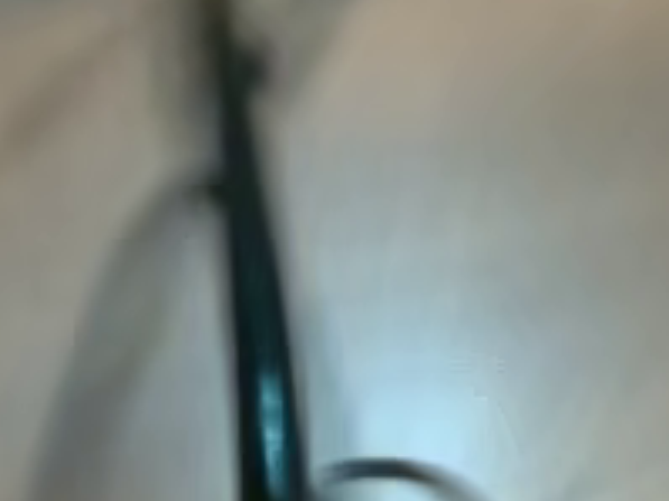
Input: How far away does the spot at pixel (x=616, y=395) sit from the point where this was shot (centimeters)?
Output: 40.4 centimeters
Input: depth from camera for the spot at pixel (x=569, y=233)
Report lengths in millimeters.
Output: 419 millimeters
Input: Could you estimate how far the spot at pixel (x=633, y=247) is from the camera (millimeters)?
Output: 420 millimeters
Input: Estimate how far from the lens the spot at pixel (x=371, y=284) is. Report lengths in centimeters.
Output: 40.6 centimeters
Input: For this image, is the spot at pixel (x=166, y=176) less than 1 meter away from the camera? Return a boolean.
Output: true
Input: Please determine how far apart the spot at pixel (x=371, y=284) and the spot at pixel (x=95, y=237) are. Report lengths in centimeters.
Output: 10.3 centimeters
